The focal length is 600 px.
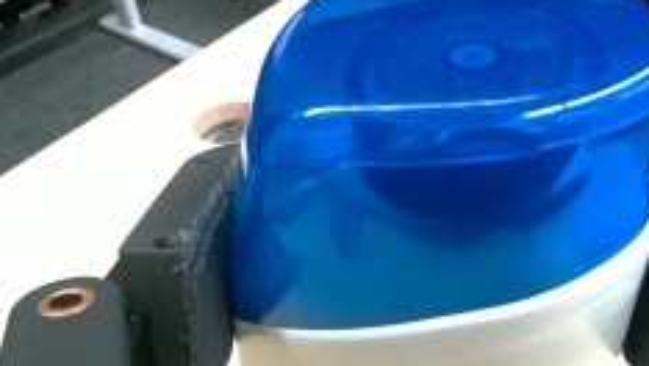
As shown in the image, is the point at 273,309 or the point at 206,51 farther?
the point at 206,51

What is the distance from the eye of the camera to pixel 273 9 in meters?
0.532

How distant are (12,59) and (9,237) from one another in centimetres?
160.2

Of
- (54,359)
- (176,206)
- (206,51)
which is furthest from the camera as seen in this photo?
(206,51)

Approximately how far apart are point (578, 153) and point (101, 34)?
1930 millimetres

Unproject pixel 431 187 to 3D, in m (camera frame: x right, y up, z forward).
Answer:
(0.011, 0.000, 0.062)

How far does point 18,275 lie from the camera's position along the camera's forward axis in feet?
1.094

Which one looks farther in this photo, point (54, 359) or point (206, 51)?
point (206, 51)

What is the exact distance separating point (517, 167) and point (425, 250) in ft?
0.044

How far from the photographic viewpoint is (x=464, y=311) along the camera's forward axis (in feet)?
0.224

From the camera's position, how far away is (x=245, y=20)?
1791 millimetres

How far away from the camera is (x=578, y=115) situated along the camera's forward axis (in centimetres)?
6.0

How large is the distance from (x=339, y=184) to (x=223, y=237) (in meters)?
0.024

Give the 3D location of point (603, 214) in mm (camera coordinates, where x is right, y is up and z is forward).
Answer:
(31, -4, 65)

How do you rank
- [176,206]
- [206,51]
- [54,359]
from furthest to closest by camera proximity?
[206,51]
[176,206]
[54,359]

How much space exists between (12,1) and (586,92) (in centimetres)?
213.4

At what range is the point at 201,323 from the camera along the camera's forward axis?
0.243 feet

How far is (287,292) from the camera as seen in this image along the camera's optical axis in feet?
0.240

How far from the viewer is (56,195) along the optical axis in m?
0.378

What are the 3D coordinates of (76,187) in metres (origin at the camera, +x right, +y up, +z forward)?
(-0.152, -0.002, 0.382)

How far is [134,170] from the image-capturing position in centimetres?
38.9

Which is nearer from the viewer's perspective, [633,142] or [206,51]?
[633,142]
